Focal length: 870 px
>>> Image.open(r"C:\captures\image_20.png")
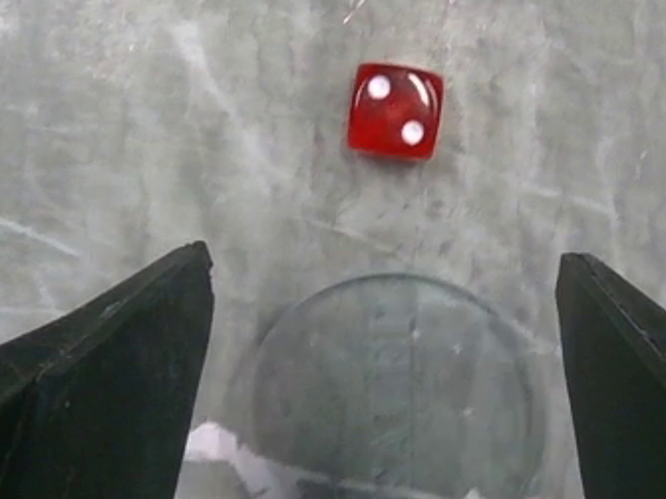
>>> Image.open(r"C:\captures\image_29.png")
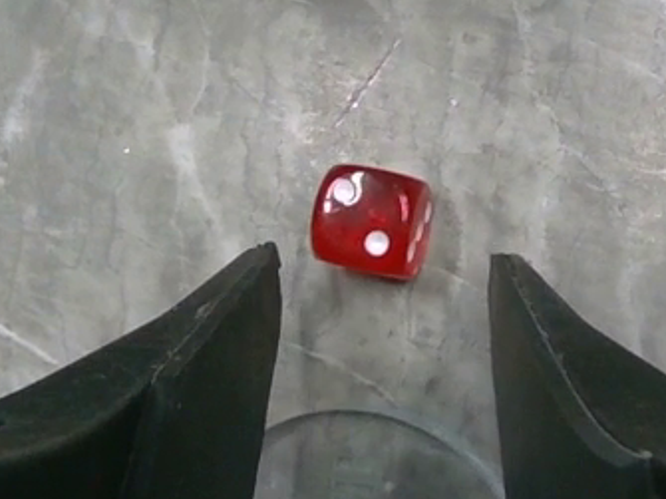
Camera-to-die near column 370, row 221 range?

0.147 m.

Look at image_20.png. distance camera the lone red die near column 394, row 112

0.167 m.

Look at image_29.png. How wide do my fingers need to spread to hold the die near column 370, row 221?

0.021 m.

